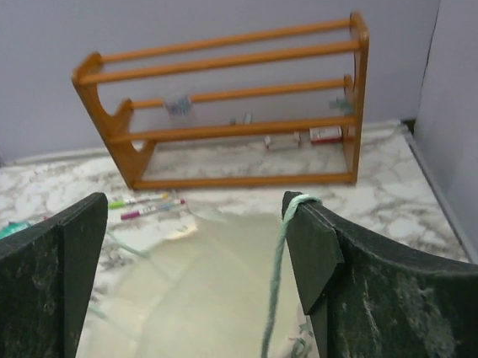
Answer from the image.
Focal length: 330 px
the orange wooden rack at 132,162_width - 11.7 inches.
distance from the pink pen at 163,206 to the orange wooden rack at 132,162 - 5.2 inches.
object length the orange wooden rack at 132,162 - 19.1 inches.
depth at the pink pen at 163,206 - 28.2 inches.
